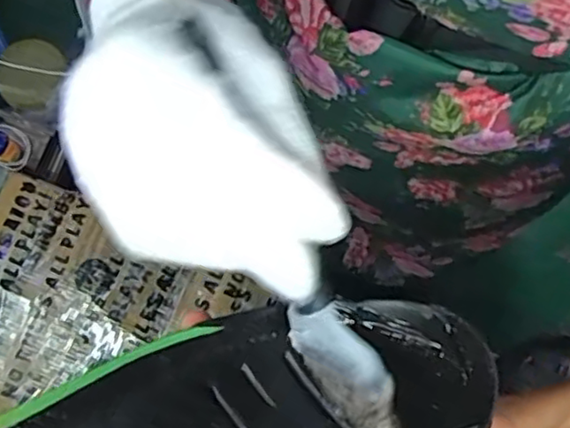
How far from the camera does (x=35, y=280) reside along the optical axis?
565mm

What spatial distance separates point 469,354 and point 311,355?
0.06 m

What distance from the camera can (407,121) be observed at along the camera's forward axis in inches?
14.46

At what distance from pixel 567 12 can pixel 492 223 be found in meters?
0.31

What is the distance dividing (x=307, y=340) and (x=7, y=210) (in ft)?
1.39

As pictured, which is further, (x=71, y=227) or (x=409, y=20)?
(x=71, y=227)

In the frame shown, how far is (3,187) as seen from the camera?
0.58 meters

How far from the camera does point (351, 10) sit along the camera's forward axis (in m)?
0.33

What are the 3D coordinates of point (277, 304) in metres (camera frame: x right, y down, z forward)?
(-0.004, 0.036, 0.261)

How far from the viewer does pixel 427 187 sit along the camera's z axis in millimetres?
485

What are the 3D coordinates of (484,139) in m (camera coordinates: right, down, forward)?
(0.110, -0.043, 0.373)

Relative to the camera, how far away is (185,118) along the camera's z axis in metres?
0.21

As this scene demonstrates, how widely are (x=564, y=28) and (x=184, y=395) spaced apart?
20.6cm

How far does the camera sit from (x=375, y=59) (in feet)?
1.11

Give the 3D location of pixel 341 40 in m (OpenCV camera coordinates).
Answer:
(0.029, -0.092, 0.339)

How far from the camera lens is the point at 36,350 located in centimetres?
55.4

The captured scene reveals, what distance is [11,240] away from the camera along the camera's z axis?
0.57m

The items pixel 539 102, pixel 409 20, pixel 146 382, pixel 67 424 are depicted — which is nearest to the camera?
pixel 67 424

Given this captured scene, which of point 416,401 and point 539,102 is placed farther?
point 539,102

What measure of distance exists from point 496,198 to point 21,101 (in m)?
0.46

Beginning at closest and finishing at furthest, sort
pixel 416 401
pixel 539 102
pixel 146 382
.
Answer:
pixel 146 382 < pixel 416 401 < pixel 539 102

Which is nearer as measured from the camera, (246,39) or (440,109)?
(246,39)

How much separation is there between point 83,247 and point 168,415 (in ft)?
1.23
